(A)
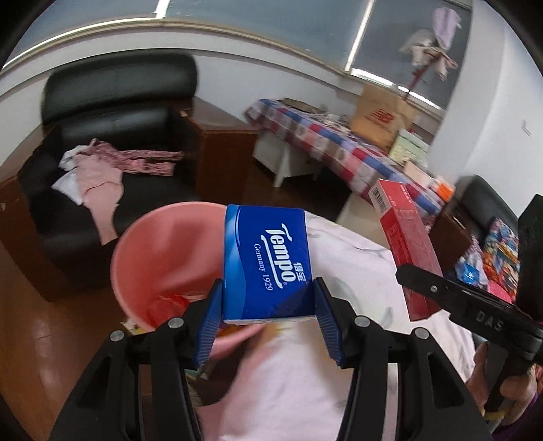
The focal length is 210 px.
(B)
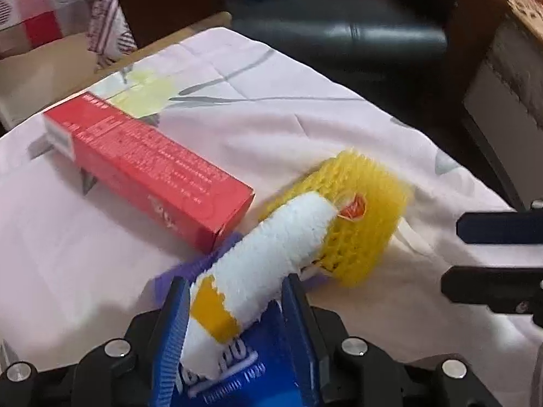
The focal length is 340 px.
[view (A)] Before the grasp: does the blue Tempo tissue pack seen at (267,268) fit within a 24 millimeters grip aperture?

nope

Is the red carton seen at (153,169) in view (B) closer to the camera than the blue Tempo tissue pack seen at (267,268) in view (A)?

nope

